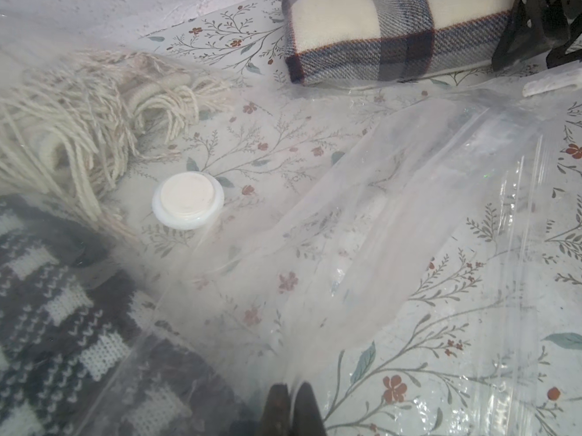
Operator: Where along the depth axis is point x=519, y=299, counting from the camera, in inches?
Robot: Around 7.5 in.
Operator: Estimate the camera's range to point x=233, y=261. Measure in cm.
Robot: Around 22.6 cm.
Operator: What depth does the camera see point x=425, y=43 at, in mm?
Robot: Around 284 mm.
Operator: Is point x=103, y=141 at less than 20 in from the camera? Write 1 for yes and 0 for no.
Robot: 1
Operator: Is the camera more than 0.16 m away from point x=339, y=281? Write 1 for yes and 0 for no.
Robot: 1
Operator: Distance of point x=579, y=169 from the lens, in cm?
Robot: Around 23.7 cm.
